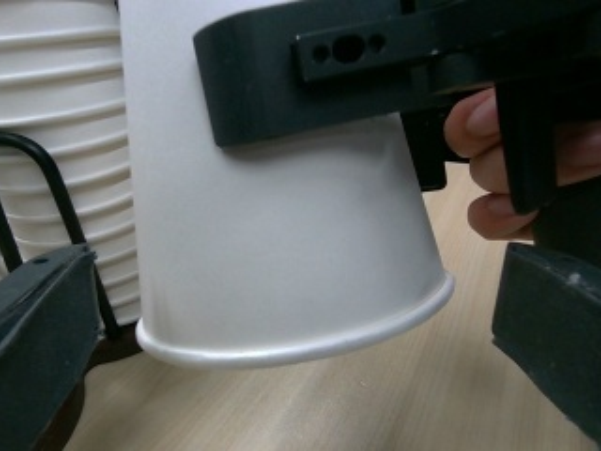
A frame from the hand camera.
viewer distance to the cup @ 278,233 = 0.07 m.
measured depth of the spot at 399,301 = 0.08 m.
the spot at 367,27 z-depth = 0.06 m.
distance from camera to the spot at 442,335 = 0.23 m.
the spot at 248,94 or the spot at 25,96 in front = The spot at 248,94.
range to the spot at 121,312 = 0.21 m.
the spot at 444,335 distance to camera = 0.23 m.
